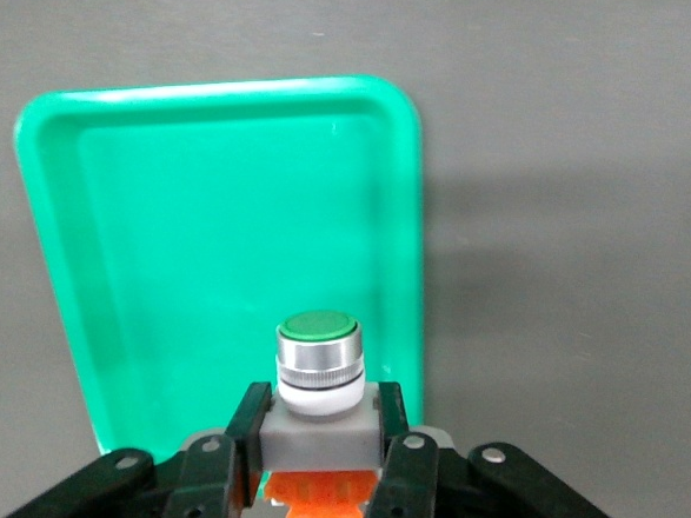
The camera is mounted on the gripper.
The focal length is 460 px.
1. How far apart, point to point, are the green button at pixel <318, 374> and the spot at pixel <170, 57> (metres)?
It comes to 0.263 metres.
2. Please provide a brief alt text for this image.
Gripper holding a push button near a tray
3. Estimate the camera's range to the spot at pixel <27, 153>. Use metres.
Roughly 0.302 metres.
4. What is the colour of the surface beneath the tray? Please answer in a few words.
Grey
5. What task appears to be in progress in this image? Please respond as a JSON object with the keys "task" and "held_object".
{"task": "picking up or placing an object at a tray", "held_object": "push button with a metal collar"}
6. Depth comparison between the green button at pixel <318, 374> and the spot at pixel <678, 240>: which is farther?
The spot at pixel <678, 240> is further away.
